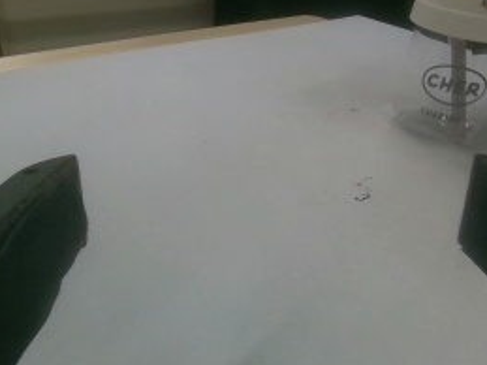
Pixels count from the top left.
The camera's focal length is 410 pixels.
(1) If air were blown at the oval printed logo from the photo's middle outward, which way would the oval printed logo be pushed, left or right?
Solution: right
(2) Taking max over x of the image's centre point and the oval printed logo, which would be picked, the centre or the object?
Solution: the object
